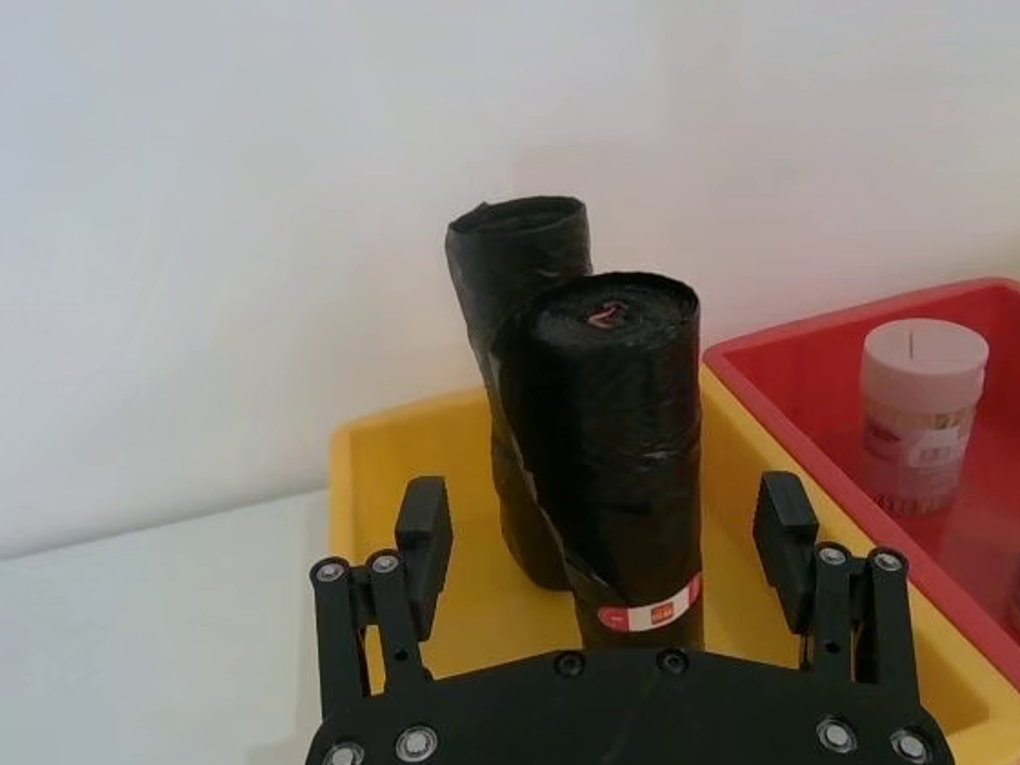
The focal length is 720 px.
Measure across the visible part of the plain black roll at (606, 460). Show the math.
Physical size ~ 4.9 cm
Edges: (520, 461), (698, 459)
Size in the image = sqrt((698 - 520)**2 + (461 - 459)**2) = 178 px
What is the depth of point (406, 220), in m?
0.356
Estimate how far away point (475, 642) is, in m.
0.324
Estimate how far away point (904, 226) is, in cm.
41.1
